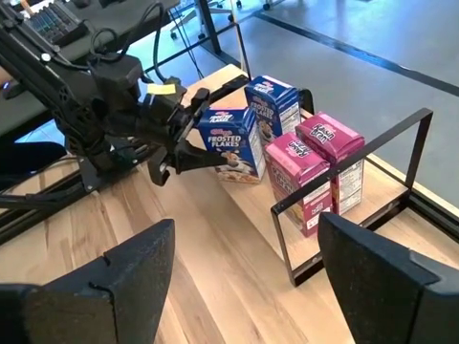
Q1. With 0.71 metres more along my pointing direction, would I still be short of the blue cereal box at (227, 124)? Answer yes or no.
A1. no

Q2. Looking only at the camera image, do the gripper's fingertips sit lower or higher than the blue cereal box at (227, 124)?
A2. lower

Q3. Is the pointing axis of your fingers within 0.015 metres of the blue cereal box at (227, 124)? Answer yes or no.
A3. no

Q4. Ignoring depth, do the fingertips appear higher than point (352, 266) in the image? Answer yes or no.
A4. yes

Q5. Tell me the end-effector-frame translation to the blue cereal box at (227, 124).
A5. right by 0.002 metres / down by 0.032 metres / forward by 0.324 metres

